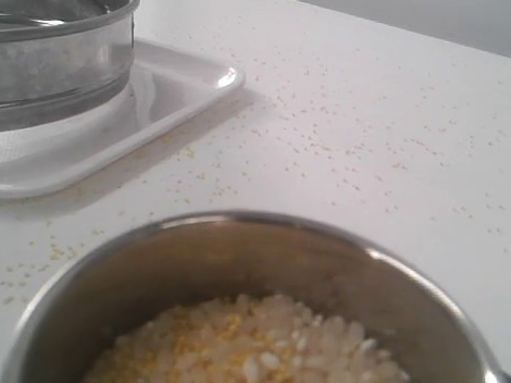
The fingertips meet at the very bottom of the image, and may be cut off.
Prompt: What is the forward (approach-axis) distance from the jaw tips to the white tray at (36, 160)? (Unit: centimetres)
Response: Depth-wise, along the approach, the white tray at (36, 160) lies in front of the fingers by 15.9 centimetres.

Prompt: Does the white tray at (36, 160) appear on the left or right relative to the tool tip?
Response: In this image, the white tray at (36, 160) sits on the gripper's left.

